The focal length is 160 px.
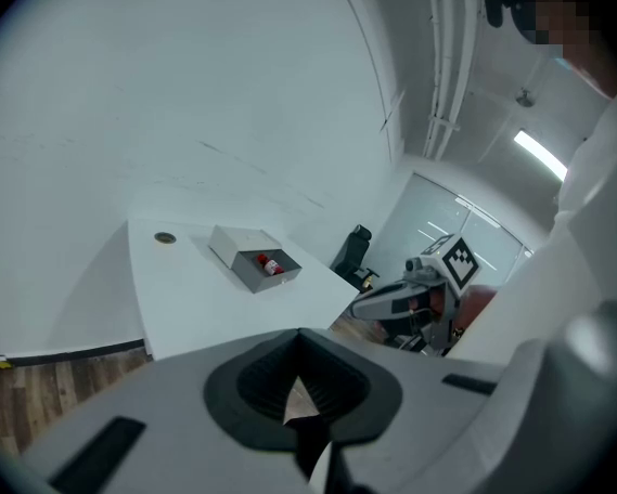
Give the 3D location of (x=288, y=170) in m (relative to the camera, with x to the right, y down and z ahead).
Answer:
(-0.093, -0.382, 0.769)

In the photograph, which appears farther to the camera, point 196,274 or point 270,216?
point 270,216

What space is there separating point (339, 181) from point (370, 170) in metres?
0.564

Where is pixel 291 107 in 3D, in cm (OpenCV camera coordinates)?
(-6.3, -58.8, 56.7)

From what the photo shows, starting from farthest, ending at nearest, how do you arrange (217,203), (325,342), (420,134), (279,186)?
(420,134) → (279,186) → (217,203) → (325,342)

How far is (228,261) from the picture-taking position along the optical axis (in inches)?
17.53

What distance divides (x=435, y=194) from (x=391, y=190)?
24.85 inches

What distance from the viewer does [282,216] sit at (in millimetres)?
925

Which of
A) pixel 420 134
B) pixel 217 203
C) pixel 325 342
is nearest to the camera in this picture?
pixel 325 342

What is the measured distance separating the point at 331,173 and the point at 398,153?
159.7cm

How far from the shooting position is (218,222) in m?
0.628

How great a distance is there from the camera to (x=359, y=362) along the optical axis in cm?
6.6

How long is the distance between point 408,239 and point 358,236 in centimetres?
75.0

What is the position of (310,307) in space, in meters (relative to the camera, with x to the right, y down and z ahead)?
(0.008, 0.187, 0.489)

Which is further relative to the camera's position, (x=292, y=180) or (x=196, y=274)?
(x=292, y=180)

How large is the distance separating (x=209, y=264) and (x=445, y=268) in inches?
19.88

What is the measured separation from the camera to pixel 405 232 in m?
2.172

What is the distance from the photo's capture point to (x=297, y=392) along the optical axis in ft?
2.652

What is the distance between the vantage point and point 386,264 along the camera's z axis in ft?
7.459

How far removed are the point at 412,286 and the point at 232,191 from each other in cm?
66.1

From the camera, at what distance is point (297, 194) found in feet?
3.033

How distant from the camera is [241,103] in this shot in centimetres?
42.3

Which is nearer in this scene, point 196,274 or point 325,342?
point 325,342
